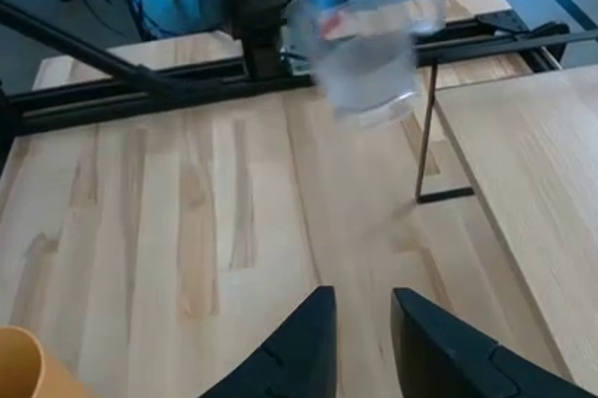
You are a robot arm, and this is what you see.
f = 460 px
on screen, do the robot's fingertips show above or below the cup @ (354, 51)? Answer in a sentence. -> In the image, the robot's fingertips are below the cup @ (354, 51).
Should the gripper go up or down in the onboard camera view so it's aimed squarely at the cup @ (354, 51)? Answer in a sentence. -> For pointing at the cup @ (354, 51), the required shift in the wrist image is up.
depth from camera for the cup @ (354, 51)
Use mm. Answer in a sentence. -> The estimated depth of the cup @ (354, 51) from the camera is 307 mm.
